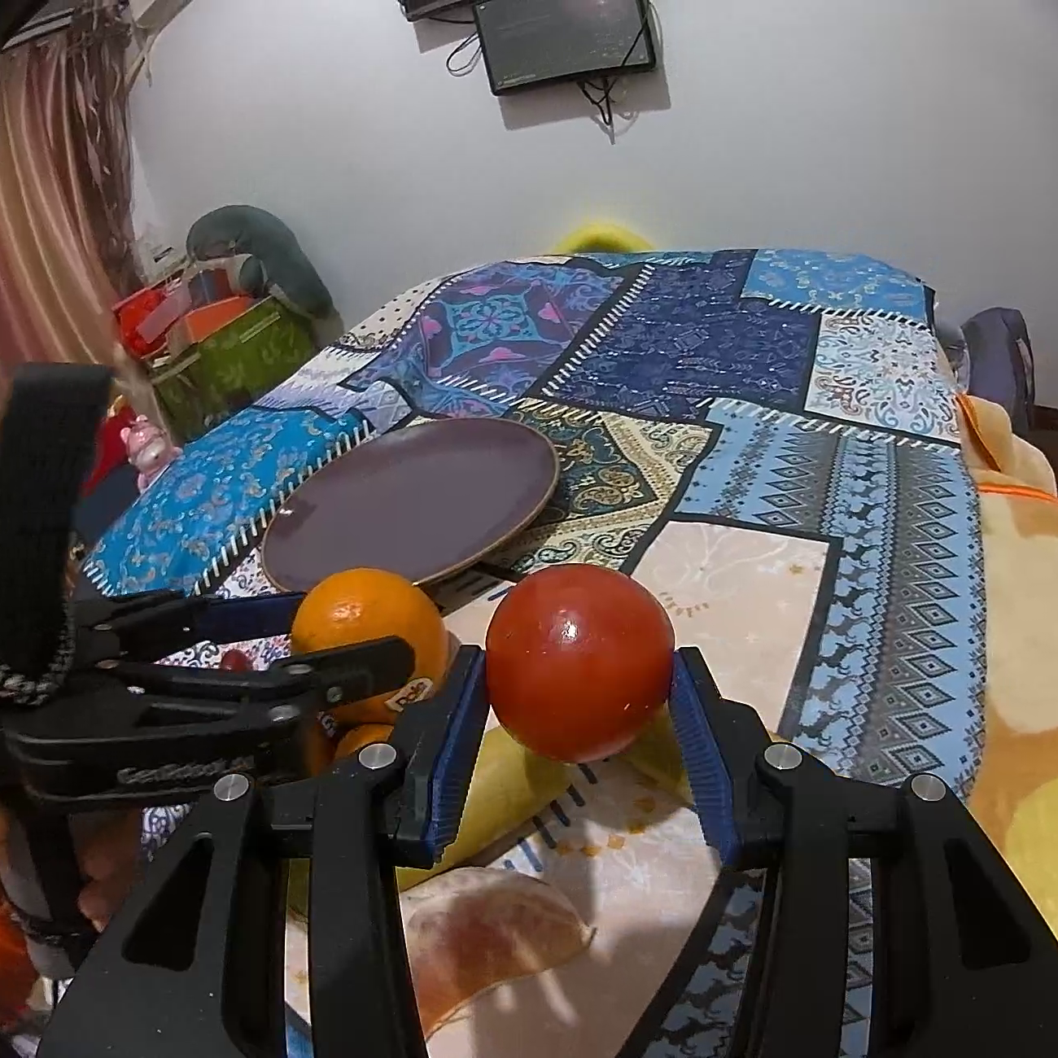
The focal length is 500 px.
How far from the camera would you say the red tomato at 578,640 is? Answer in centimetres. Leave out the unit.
10.5
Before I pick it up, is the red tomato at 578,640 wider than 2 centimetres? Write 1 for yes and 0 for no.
1
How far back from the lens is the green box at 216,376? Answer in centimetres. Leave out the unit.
112.4
